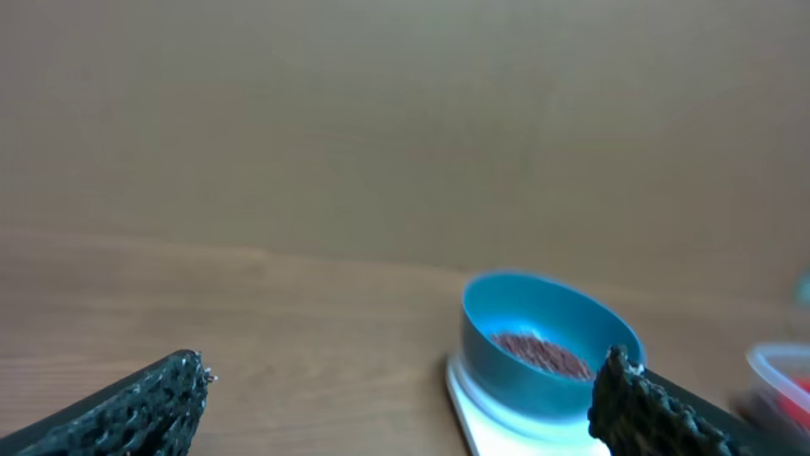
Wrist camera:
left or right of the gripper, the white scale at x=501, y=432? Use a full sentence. The side of the gripper that the white scale at x=501, y=432 is on is the right.
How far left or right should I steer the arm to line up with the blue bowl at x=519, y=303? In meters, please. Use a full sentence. Lining my fingers up with the blue bowl at x=519, y=303 takes a sideways move of 0.129 meters right.
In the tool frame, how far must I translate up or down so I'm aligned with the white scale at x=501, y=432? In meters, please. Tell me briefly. Move the gripper 0.243 meters down.
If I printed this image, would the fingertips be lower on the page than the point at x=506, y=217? Yes.
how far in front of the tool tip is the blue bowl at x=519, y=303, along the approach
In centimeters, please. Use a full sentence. In the gripper's forward direction, the gap from the tips to the blue bowl at x=519, y=303 measures 31.3 centimeters.
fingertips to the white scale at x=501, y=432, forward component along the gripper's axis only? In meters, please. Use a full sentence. The gripper's remaining advance to be level with the white scale at x=501, y=432 is 0.171 meters.
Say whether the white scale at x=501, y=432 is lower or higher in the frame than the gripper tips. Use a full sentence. In the frame, the white scale at x=501, y=432 appears lower than the gripper tips.
